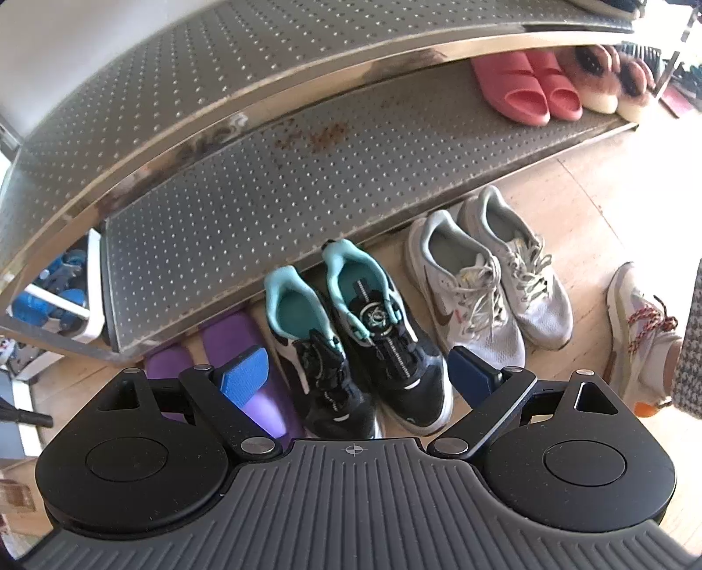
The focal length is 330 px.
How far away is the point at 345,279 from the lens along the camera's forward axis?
392mm

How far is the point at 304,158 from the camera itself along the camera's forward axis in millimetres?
493

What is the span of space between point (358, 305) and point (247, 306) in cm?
18.1

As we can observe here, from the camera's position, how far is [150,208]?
0.495 meters

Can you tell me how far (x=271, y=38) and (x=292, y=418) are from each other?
0.414 m

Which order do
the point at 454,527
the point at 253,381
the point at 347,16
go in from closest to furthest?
the point at 454,527 → the point at 253,381 → the point at 347,16

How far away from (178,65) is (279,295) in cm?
28.0

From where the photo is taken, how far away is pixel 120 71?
0.840 ft

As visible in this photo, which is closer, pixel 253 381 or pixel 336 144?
pixel 253 381

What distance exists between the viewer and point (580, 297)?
1.394 feet

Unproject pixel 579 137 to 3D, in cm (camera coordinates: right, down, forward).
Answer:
(42.9, -26.5, 48.2)

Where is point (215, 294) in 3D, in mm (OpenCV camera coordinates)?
(-196, 27, 423)

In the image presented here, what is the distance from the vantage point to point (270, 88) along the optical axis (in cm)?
19.0

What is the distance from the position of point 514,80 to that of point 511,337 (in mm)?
445

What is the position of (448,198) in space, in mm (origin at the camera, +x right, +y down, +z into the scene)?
(133, -113, 457)

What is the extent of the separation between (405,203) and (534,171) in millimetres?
280

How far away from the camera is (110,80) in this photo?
25.3 cm

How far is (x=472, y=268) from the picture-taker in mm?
366

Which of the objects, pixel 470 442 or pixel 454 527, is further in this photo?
pixel 470 442

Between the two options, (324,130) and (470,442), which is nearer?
(470,442)

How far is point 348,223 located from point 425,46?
27.3 cm

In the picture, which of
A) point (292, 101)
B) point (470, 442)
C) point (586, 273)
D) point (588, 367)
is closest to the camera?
point (470, 442)

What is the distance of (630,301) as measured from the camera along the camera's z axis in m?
0.368
